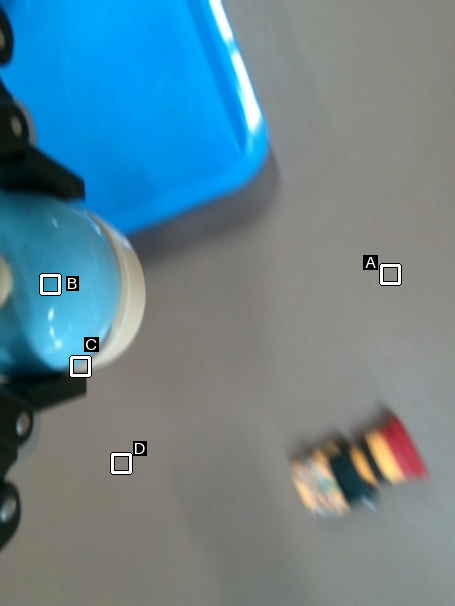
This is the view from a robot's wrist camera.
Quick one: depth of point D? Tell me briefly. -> The depth is 33.4 cm.
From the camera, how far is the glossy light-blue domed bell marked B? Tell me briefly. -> Looks like 12.1 cm.
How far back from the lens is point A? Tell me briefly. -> Looks like 30.4 cm.
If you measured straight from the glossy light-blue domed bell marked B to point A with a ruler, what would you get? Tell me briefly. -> Just about 24.3 cm.
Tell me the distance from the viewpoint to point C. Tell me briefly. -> It's about 14.2 cm away.
